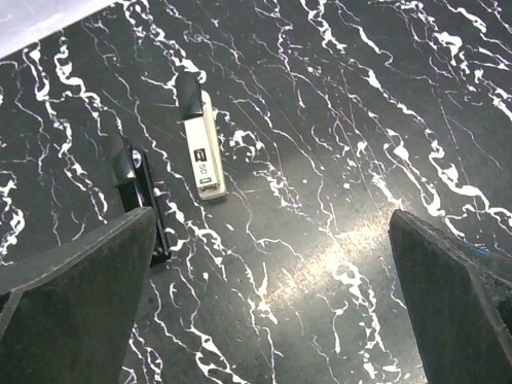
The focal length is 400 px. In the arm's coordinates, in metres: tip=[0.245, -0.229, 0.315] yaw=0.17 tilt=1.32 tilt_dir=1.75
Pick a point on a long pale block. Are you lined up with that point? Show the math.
Long pale block: pixel (204, 148)
Where the gripper would land if it went straight down: (286, 312)
Gap right in the picture ≈ -0.091 m
Gap up in the picture ≈ 0.172 m
Picture right, in the arm's axes = (cos(yaw), sin(yaw)) = (cos(0.17), sin(0.17)) = (0.986, 0.169)
Picture up, in the arm's axes = (-sin(yaw), cos(yaw)) = (-0.169, 0.986)
Move = gap right * picture right + gap up * picture up = -0.091 * (0.986, 0.169) + 0.172 * (-0.169, 0.986) = (-0.119, 0.154) m
New position = tip + move = (0.245, -0.229) + (-0.119, 0.154) = (0.126, -0.075) m
Distance to move = sqrt((-0.119)^2 + 0.154^2) = 0.195 m
Lined up (within 0.02 m)? 0.195 >= 0.02, so no
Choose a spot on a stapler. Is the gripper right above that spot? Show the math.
Stapler: pixel (141, 192)
Where the gripper would land if it went straight down: (286, 312)
Gap right in the picture ≈ -0.160 m
Gap up in the picture ≈ 0.124 m
Picture right, in the arm's axes = (cos(yaw), sin(yaw)) = (cos(0.17), sin(0.17)) = (0.986, 0.169)
Picture up, in the arm's axes = (-sin(yaw), cos(yaw)) = (-0.169, 0.986)
Move = gap right * picture right + gap up * picture up = -0.160 * (0.986, 0.169) + 0.124 * (-0.169, 0.986) = (-0.179, 0.095) m
New position = tip + move = (0.245, -0.229) + (-0.179, 0.095) = (0.066, -0.134) m
Distance to move = sqrt((-0.179)^2 + 0.095^2) = 0.203 m
Lined up (within 0.02 m)? 0.203 >= 0.02, so no
